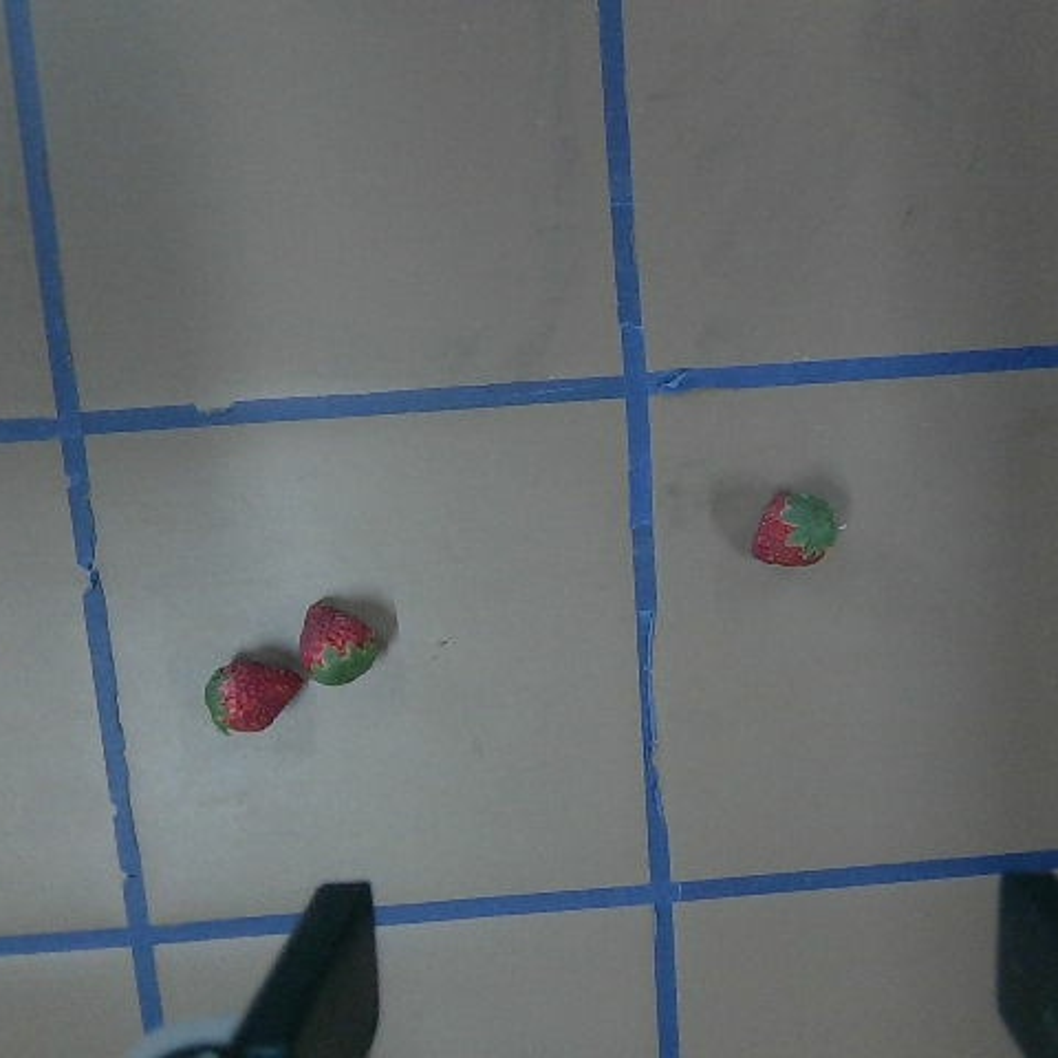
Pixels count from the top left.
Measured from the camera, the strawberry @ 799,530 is 43.1cm away.
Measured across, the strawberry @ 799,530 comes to 3.1cm.
